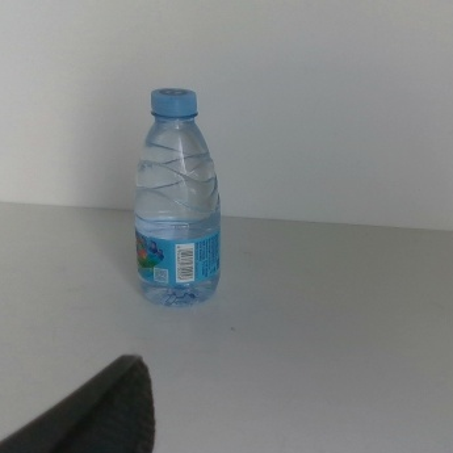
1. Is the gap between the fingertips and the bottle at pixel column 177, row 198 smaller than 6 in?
nope
